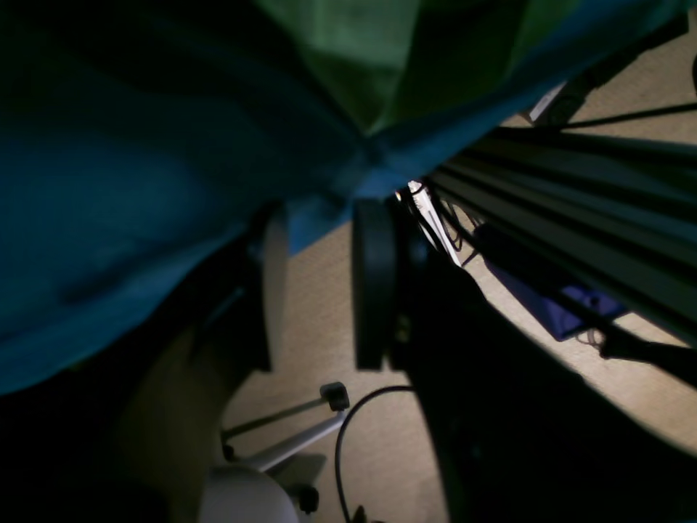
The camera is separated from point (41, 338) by 145 millimetres.
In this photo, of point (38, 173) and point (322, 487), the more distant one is point (322, 487).
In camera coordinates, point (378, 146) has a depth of 139 millimetres.
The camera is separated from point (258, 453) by 1009 millimetres.
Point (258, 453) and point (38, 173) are 1041 millimetres apart.
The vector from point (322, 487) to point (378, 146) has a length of 1272 millimetres.
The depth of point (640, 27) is 137 millimetres.
